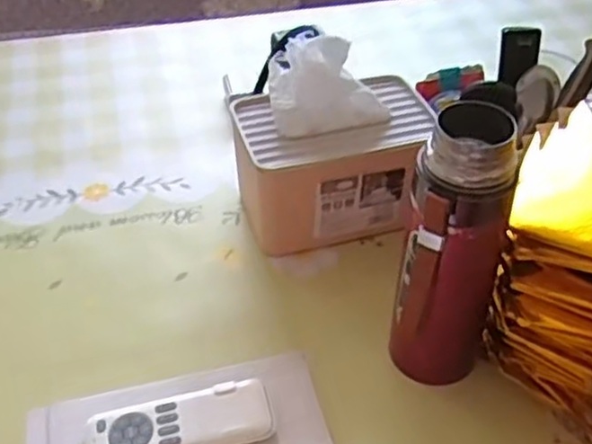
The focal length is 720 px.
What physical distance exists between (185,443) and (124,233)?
23.6 centimetres

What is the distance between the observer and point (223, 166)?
2.372ft

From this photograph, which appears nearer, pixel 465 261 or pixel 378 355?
pixel 465 261

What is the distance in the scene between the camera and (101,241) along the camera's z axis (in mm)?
654

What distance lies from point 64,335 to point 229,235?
0.167m

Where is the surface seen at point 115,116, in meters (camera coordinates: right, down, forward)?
(-0.198, -0.116, 0.795)

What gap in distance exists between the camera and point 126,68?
86.7cm

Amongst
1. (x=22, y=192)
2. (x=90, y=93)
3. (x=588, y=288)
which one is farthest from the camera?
(x=90, y=93)

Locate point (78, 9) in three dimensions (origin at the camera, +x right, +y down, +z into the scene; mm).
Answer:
(-390, -381, 1301)

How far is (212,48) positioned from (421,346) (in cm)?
52.1

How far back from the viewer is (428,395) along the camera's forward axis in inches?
21.12

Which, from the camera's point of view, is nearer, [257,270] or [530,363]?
[530,363]

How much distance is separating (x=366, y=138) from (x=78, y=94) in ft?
1.267

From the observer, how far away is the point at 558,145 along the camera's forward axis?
1.696ft

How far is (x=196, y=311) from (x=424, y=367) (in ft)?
0.629

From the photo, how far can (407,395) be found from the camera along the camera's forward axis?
54.0cm

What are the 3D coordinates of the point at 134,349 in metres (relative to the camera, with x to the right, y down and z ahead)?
(-0.128, 0.100, 0.572)

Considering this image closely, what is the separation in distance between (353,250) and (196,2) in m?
0.846

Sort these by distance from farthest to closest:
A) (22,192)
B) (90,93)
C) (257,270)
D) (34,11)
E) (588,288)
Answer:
(34,11) > (90,93) > (22,192) > (257,270) > (588,288)

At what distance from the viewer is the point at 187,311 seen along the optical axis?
0.596 m

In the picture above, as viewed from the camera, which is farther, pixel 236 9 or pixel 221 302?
pixel 236 9

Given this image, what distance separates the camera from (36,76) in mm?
856

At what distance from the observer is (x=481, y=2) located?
0.995 m
